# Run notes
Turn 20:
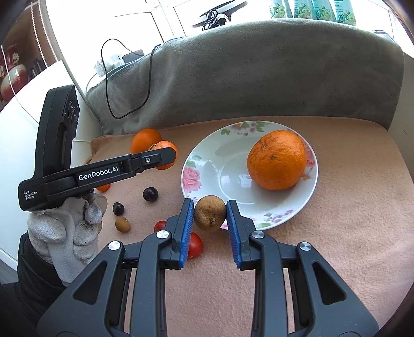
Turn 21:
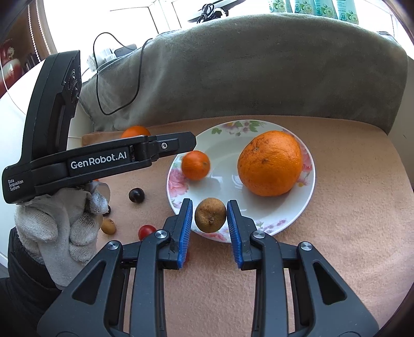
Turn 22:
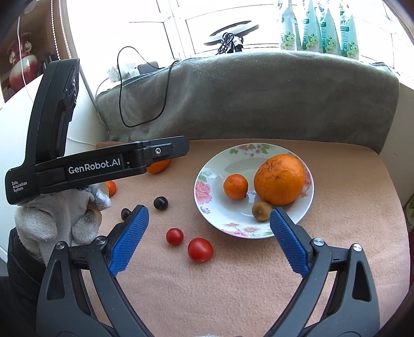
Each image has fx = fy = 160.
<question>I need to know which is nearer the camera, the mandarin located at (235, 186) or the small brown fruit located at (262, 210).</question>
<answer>the small brown fruit</answer>
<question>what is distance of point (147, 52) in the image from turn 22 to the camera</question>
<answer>68.9 centimeters</answer>
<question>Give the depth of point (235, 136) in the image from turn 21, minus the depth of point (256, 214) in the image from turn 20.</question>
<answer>7.4 centimeters</answer>
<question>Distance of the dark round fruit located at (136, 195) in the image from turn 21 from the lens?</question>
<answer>21.7 centimeters</answer>
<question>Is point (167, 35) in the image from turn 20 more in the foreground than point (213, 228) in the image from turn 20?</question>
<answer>nope</answer>
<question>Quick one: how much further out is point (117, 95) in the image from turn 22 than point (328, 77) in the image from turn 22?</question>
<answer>18.9 centimeters</answer>
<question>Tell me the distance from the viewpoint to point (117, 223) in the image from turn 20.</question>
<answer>20.6 centimeters</answer>
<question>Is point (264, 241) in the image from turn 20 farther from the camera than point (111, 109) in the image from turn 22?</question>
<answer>nope</answer>
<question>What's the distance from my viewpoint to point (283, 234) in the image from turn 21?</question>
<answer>13.9 centimeters</answer>
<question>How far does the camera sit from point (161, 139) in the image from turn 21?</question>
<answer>12.4 centimeters</answer>
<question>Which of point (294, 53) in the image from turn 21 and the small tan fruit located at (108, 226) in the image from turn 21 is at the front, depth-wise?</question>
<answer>point (294, 53) in the image from turn 21</answer>
